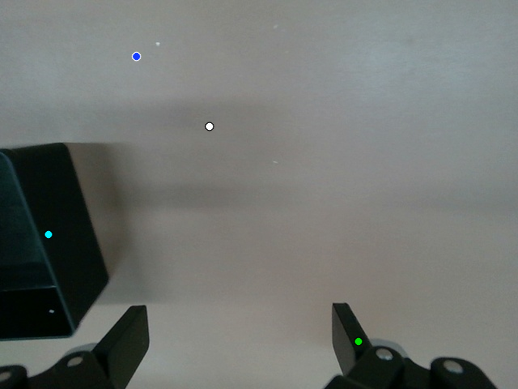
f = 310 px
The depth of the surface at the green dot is 11.4 centimeters.
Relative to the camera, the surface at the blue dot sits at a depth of 37.1 centimeters.
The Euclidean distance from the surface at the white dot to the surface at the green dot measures 32.5 centimeters.
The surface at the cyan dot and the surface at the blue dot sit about 23.2 centimeters from each other.
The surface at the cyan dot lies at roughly 35.9 centimeters from the camera.
